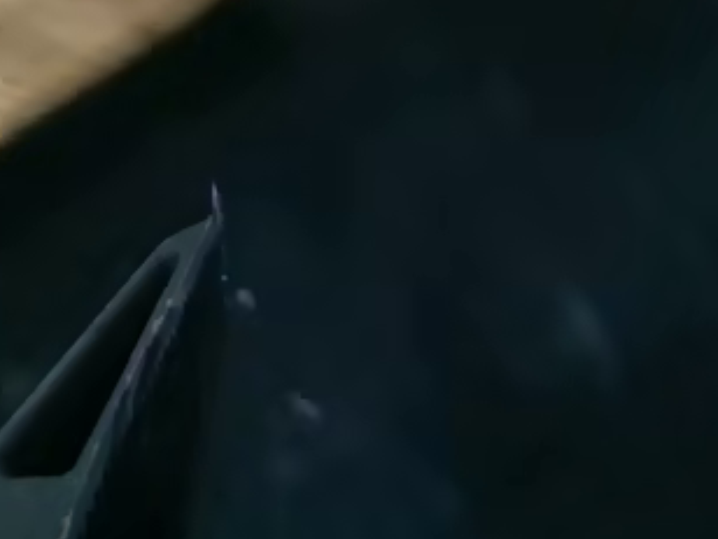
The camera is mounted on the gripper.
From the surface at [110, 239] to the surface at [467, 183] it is 9.8 cm.
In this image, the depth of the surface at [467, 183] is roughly 20.9 cm.
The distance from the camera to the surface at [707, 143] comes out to 20.8 cm.
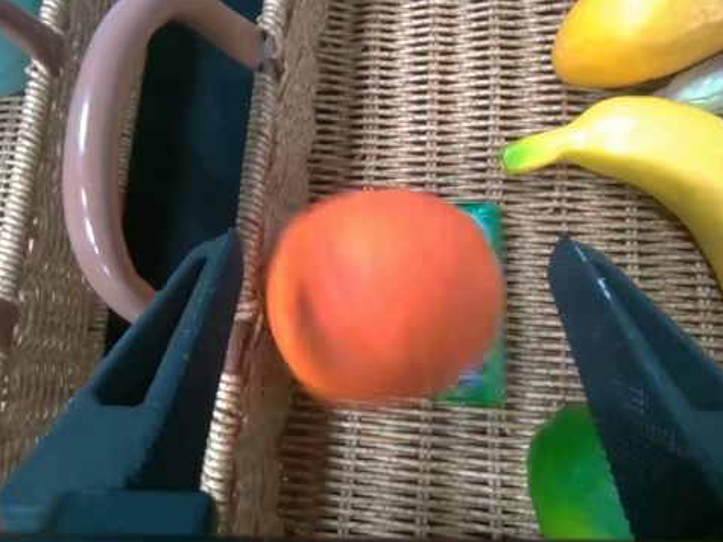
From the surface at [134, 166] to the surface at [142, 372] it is 20.2 cm.
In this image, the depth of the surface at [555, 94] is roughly 23.1 cm.
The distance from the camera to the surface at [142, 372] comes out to 8.4 cm.
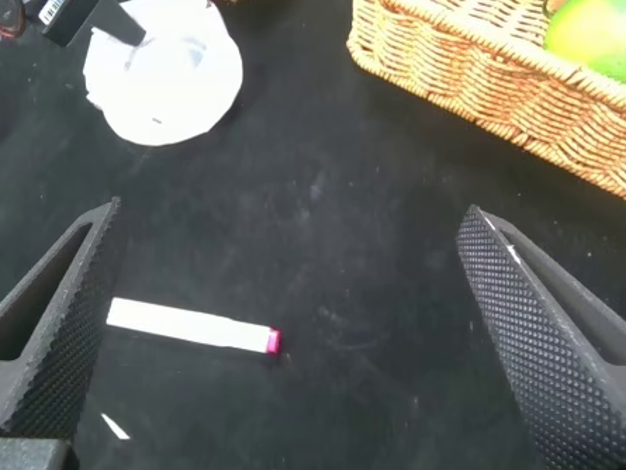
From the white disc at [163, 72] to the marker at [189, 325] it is 16.6 cm.
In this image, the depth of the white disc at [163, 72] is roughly 29.2 cm.
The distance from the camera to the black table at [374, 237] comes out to 26.9 cm.
